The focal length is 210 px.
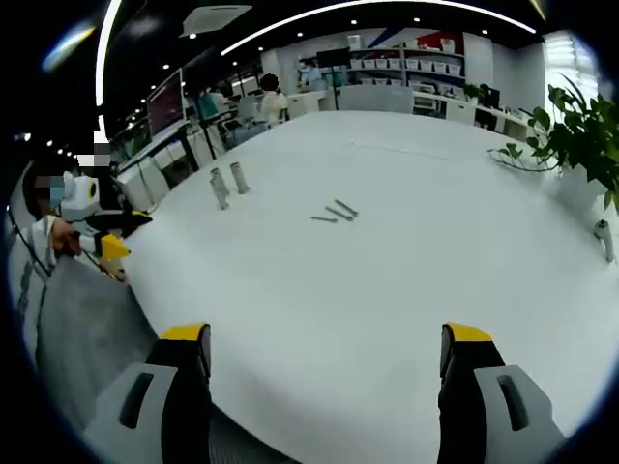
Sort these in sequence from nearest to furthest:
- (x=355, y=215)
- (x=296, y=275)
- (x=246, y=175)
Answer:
(x=296, y=275) → (x=355, y=215) → (x=246, y=175)

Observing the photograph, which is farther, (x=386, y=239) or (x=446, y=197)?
(x=446, y=197)

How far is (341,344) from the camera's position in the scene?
6.35 inches

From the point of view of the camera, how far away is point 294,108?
299.1 centimetres

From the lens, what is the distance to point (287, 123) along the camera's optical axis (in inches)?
35.57

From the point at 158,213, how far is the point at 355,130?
26.56 inches

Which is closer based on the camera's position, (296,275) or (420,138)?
(296,275)

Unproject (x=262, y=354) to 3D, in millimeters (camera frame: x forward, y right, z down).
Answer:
(161, -52, 108)

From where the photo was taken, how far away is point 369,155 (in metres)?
0.447

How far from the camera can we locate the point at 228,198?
0.394 m

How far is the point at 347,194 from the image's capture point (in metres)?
0.330

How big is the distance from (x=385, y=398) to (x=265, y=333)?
125 mm

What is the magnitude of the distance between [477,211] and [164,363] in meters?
0.380

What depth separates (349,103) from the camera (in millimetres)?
1000

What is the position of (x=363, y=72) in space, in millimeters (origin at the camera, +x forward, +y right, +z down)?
(3807, 1082, -4095)

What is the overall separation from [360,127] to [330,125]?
0.447ft

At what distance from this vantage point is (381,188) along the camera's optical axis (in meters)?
0.334

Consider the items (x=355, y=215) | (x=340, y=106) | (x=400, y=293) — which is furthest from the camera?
(x=340, y=106)

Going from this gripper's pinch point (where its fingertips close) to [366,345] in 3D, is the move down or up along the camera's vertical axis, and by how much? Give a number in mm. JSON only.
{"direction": "down", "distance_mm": 33}

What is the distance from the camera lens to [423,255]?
217 millimetres

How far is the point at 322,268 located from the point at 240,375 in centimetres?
14.5

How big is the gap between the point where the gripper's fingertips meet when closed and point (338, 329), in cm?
5.4

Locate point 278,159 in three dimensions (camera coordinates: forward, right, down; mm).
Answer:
(507, -109, -201)

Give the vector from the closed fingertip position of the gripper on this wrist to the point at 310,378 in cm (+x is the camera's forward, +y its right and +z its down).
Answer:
(1.6, -1.1, 5.7)

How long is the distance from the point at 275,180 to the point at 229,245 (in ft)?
0.628

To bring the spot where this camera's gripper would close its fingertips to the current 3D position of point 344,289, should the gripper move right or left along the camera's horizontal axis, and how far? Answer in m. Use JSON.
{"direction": "right", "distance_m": 0.022}

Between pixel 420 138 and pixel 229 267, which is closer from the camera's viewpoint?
pixel 229 267
